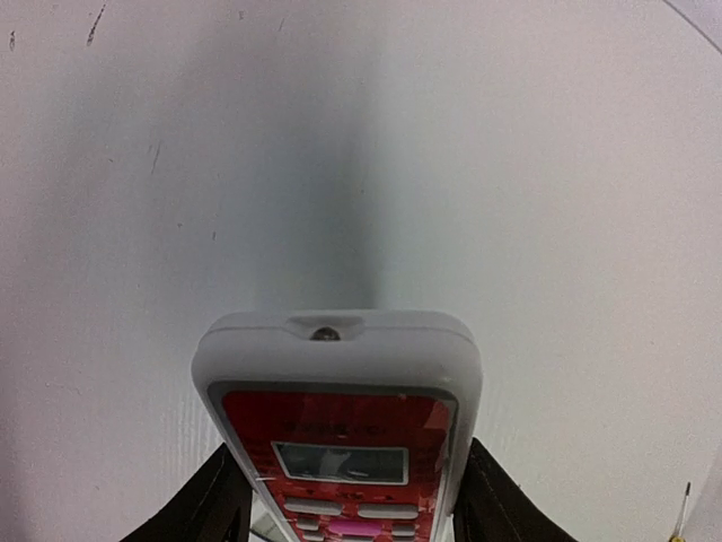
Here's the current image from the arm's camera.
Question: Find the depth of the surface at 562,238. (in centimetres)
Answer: 18.8

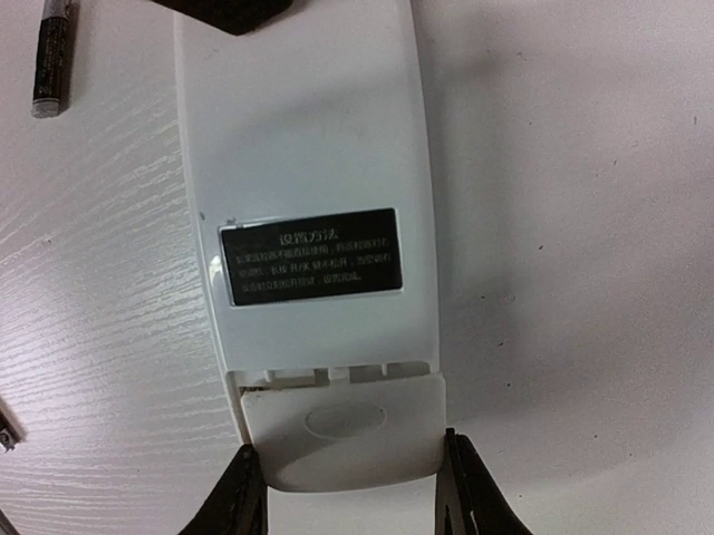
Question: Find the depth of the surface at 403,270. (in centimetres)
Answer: 7.8

